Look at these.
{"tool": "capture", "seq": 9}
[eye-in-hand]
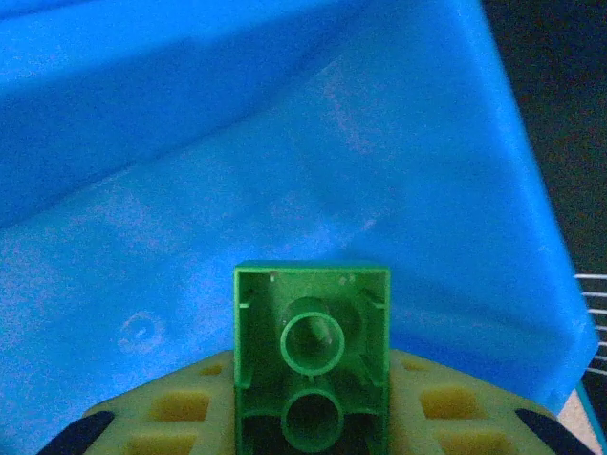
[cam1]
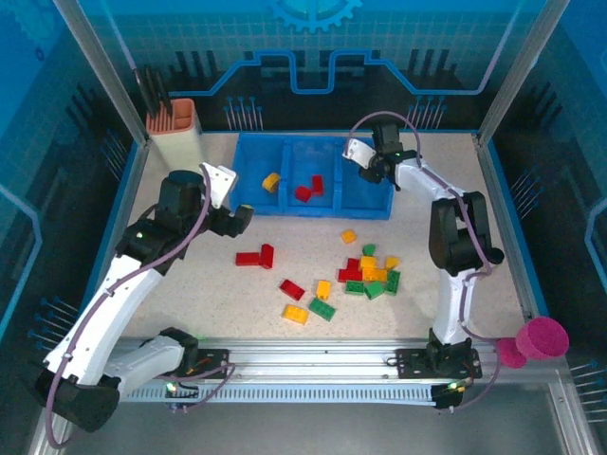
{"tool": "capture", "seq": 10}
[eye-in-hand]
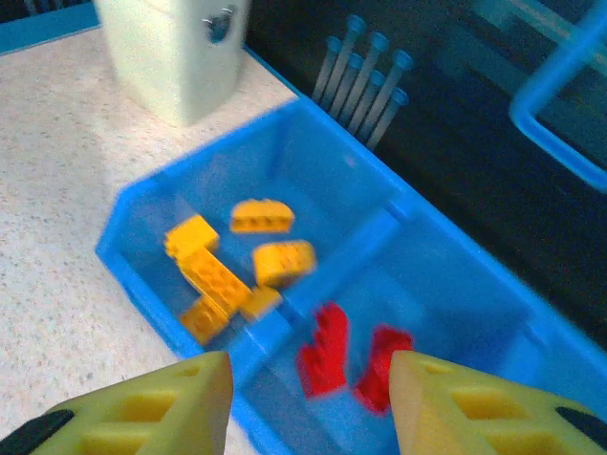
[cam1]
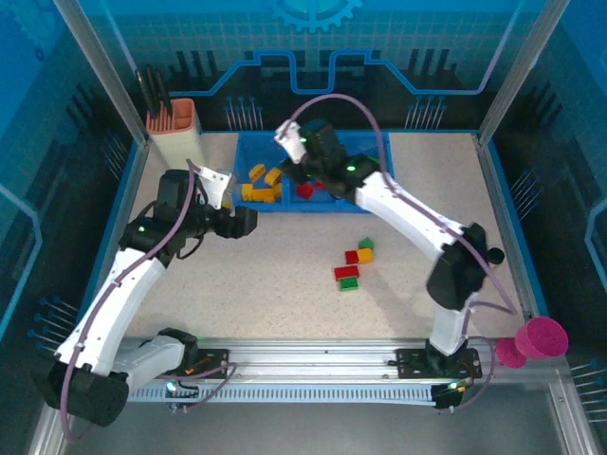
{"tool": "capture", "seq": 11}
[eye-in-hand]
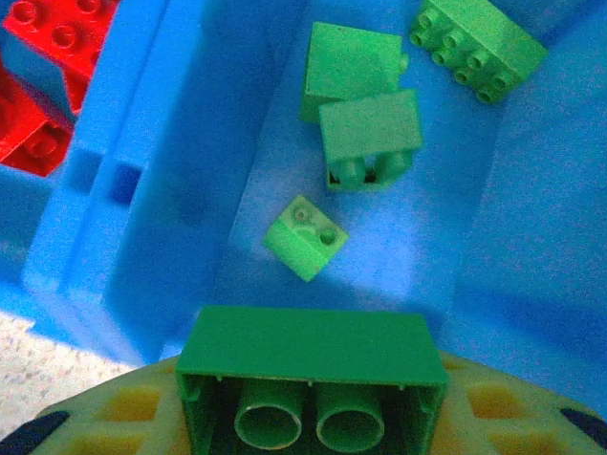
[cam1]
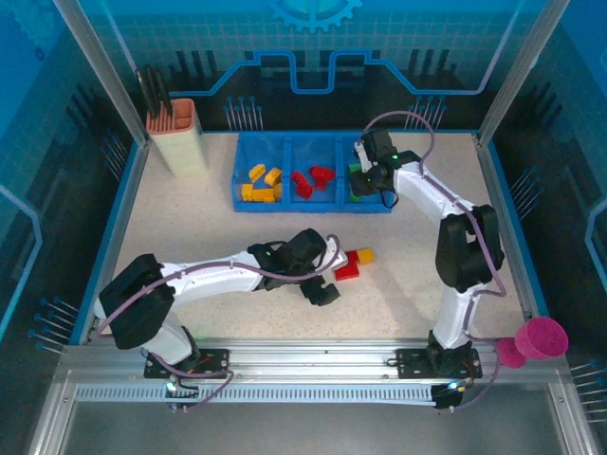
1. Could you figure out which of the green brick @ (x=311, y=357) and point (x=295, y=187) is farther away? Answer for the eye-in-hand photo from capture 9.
Point (x=295, y=187).
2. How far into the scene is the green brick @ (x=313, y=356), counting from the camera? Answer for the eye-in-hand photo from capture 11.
Approx. 6.8 centimeters.
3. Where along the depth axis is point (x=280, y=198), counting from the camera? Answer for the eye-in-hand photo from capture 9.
Approx. 19.7 centimeters.
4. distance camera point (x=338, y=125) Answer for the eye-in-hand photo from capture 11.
Approx. 11.9 centimeters.
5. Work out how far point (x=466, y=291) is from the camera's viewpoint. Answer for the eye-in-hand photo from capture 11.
Approx. 18.8 centimeters.
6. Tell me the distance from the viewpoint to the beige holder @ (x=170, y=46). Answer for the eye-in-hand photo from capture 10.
Approx. 36.6 centimeters.
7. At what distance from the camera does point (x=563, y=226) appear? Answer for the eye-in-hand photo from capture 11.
Approx. 13.4 centimeters.
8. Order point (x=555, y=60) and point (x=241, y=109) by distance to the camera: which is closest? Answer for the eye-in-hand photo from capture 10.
Point (x=555, y=60).
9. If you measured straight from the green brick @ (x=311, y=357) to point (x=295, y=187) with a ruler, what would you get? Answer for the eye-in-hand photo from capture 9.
Approx. 13.5 centimeters.
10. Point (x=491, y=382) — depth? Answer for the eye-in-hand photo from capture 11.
Approx. 7.1 centimeters.
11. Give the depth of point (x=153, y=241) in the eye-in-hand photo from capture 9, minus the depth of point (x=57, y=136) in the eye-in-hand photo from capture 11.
-2.7 centimeters.
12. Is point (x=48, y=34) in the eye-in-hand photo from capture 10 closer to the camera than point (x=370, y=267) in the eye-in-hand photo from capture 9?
No.
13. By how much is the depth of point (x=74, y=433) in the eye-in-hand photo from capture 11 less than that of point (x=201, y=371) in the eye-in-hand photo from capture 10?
2.0 centimeters.
